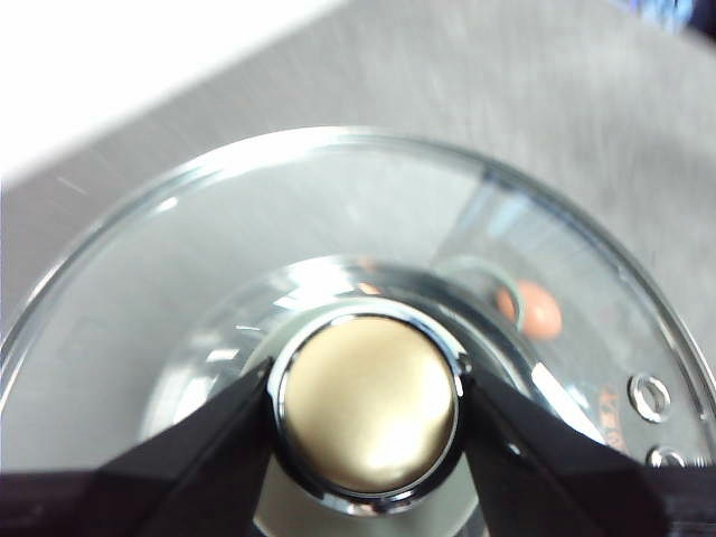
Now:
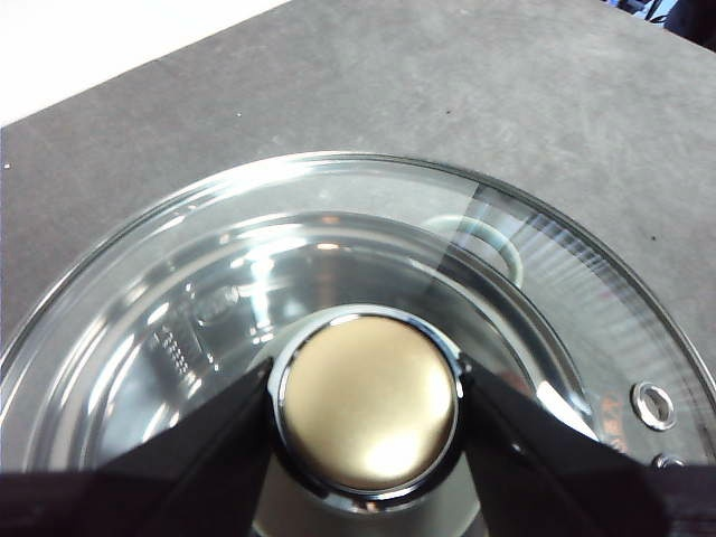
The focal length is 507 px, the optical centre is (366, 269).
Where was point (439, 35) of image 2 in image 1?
[462, 46]
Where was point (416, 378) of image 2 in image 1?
moved
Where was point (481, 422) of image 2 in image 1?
on the gripper
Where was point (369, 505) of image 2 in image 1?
moved
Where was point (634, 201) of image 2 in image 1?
[640, 223]
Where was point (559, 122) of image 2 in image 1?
[574, 140]
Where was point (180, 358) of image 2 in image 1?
hidden
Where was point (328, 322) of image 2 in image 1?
moved
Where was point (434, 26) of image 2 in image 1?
[458, 36]
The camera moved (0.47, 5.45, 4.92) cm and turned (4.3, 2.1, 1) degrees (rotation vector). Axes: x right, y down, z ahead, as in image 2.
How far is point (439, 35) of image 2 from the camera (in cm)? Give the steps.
Match in image 1: (462, 46)
Lens distortion: small
With the camera's turn undone = (462, 46) rotated by (-4.3, -2.1, -1) degrees = (437, 90)
Parallax in y = 90 - 35 = 55 px
Pixels from centre = 90 - 269 = -179 px
Depth = (focal length × move down - pixels from centre × move ahead) / parallax = (507 × 5.45 - (-179) × 4.92) / 55 = (2763.15 - (-880.68)) / 55 = 3643.83 / 55 = 66.3 cm
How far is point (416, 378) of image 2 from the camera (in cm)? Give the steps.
Match in image 1: it moved, so can't triangulate
Depth ≈ 11.0 cm
